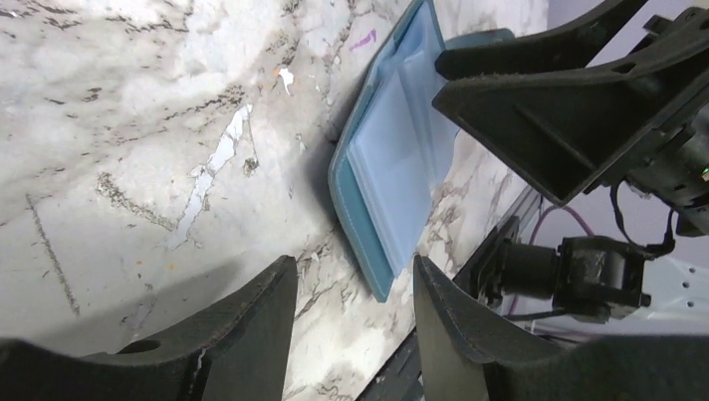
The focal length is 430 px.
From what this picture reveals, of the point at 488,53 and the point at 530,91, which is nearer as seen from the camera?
the point at 530,91

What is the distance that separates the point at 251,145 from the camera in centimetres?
15.2

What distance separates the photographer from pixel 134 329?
12.2 centimetres

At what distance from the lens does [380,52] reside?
21.9 cm

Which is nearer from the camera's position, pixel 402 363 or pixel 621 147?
pixel 621 147

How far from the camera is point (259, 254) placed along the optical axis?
162 mm

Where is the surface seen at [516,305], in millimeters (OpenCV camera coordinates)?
(196, 128, 509)

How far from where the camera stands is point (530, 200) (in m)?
0.688

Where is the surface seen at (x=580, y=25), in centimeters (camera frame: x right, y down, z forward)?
(12.9, -10.0, 24.1)

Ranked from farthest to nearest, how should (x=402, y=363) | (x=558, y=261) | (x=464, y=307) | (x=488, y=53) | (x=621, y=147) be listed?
(x=558, y=261), (x=402, y=363), (x=488, y=53), (x=621, y=147), (x=464, y=307)

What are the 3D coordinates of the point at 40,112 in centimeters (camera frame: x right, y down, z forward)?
(-6.9, -1.9, 9.7)

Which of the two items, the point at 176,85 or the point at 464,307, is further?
the point at 176,85

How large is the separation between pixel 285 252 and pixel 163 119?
0.071 metres

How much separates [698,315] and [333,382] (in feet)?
1.222

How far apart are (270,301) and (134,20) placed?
79mm

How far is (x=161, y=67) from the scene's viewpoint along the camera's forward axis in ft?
0.394

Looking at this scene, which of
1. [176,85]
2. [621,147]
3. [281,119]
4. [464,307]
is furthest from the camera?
[621,147]

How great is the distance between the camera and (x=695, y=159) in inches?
8.19

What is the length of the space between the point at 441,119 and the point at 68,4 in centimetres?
20.8

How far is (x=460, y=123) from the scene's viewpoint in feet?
0.677

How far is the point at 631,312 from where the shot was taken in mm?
405

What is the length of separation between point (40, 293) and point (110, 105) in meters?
0.047

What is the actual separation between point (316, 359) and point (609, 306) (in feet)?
1.125
